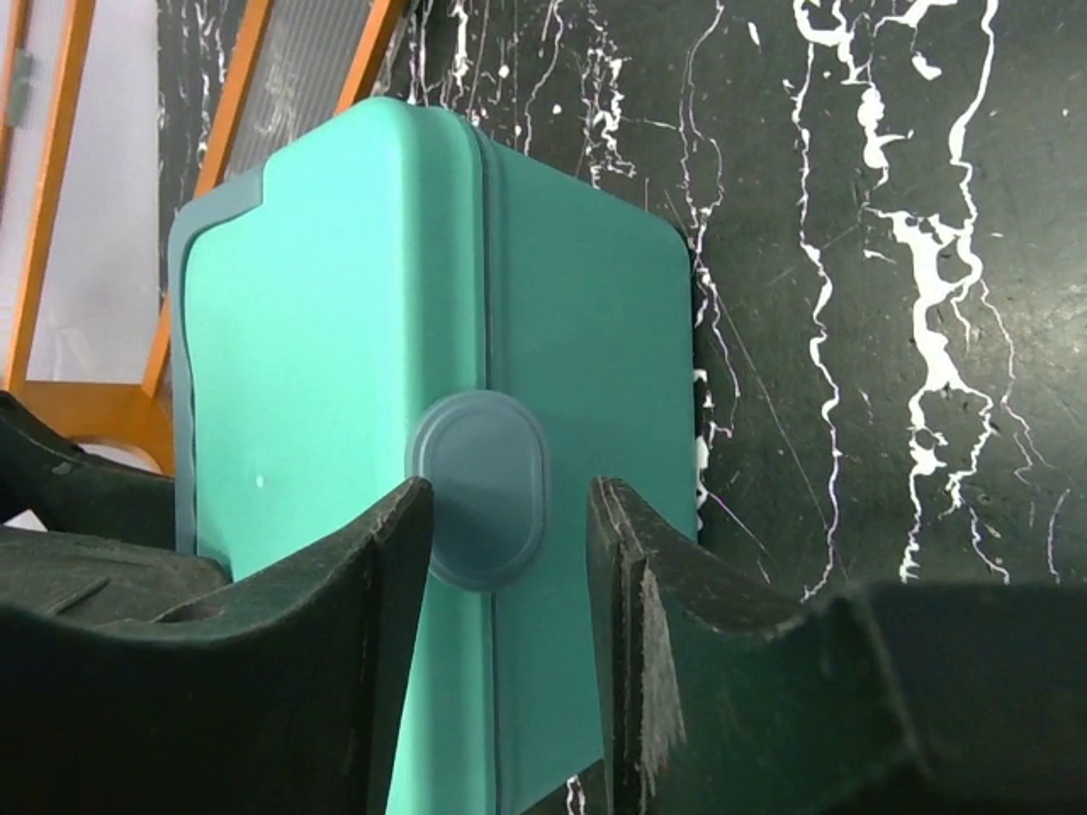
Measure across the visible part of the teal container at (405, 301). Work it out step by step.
Physical size ≈ 19.6 cm
Edge pixels: (179, 464), (692, 449)
Apparent size = sqrt((692 - 179)^2 + (464 - 449)^2) = 513 px
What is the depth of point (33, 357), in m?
0.634
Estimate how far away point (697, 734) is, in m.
0.064
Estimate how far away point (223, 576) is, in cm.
22.2
